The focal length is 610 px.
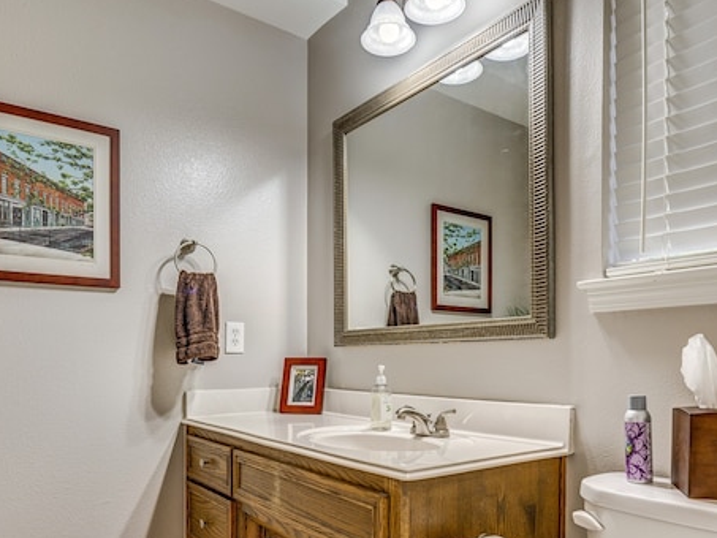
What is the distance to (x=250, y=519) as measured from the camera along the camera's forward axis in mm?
1727

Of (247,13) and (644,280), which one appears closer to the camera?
(644,280)

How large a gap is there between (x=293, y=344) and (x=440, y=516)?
1.31 metres

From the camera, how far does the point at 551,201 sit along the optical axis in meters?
1.50

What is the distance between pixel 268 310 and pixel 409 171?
79 cm

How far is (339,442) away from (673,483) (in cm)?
92

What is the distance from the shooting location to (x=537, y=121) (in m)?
1.53

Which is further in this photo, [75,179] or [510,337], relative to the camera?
[75,179]

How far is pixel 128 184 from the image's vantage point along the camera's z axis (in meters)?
2.08

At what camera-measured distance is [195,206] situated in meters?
2.22

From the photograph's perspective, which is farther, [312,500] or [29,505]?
[29,505]

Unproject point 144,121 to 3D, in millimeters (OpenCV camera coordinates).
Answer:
(-735, -511, 2127)

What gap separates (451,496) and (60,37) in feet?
5.95

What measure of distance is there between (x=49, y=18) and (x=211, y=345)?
1162 millimetres

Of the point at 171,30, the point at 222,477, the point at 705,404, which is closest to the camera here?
the point at 705,404

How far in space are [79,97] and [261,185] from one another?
2.27 ft

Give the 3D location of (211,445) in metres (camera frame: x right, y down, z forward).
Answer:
(-0.45, 0.55, 1.93)

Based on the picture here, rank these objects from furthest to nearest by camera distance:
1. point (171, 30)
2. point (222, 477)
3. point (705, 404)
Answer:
point (171, 30) > point (222, 477) > point (705, 404)

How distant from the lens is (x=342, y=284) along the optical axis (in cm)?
224

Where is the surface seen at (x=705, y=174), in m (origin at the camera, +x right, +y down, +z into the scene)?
(0.71, -0.19, 1.21)

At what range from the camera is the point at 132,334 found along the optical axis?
2057 millimetres

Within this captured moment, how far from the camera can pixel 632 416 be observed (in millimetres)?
1181

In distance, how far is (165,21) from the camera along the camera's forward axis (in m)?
2.20
